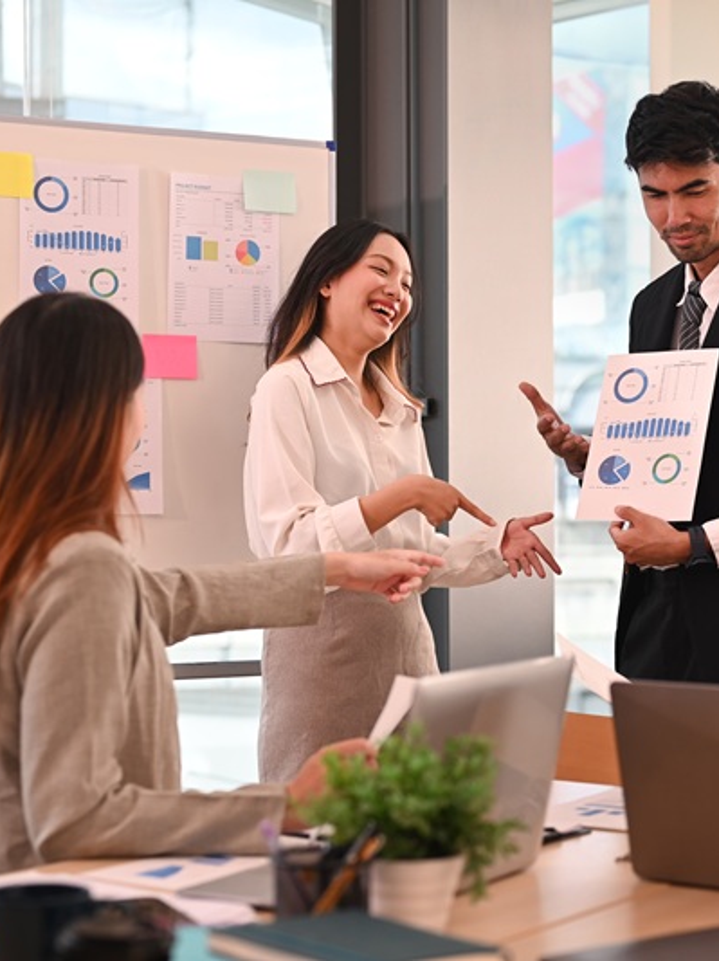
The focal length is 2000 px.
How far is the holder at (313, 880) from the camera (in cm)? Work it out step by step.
Edge pixels: (273, 880), (367, 880)
True span ≈ 8.6 cm
Apparent span = 367 − 273 = 94 px
Distance from the camera = focal length × true span / apparent span = 2000 × 8.6 / 94 = 183.0 cm
